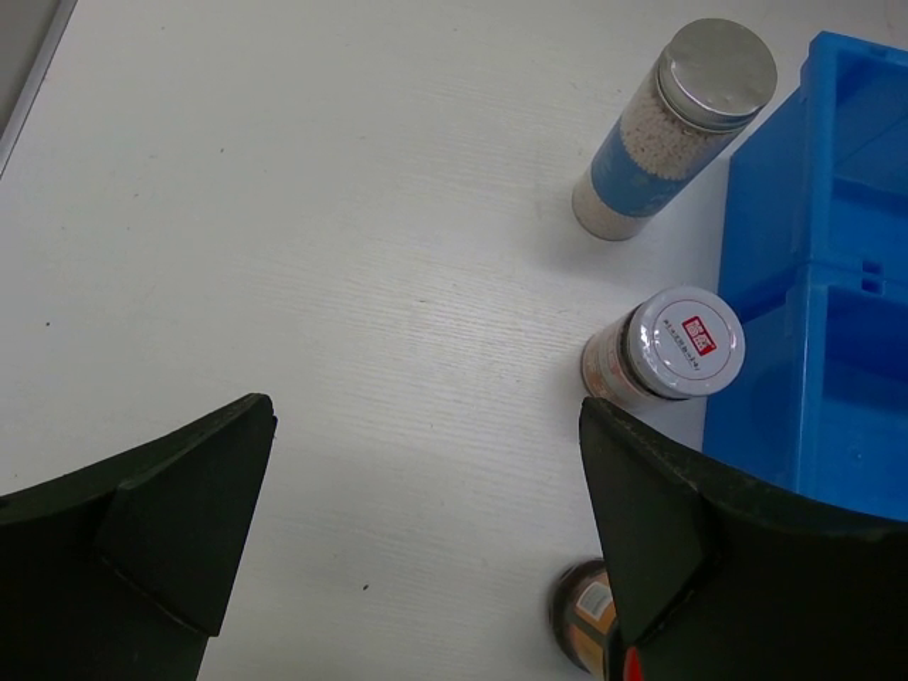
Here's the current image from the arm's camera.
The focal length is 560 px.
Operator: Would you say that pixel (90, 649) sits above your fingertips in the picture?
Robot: No.
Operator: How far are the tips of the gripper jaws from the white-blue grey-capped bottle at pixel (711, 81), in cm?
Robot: 23.2 centimeters.
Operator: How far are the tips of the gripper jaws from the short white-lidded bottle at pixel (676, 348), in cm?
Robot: 19.5 centimeters.
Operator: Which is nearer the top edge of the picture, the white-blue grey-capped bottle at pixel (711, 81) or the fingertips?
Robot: The white-blue grey-capped bottle at pixel (711, 81).
